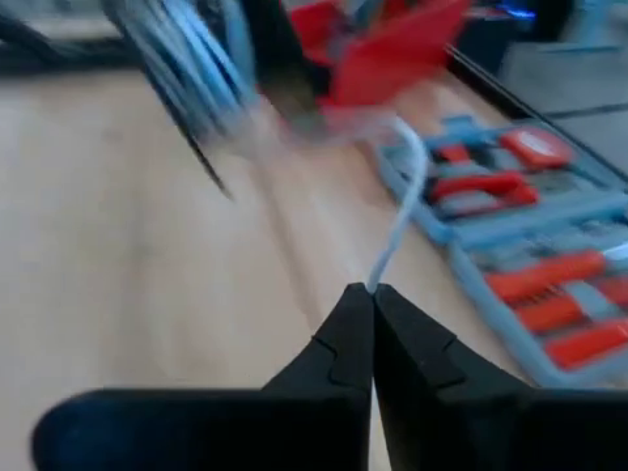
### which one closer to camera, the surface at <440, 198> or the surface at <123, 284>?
the surface at <123, 284>

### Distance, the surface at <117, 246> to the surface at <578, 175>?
0.394 m

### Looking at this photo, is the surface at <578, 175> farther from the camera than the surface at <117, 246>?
yes

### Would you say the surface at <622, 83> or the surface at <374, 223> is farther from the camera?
the surface at <622, 83>

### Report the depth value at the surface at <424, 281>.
0.304 m

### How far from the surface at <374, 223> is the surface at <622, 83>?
2.833 m

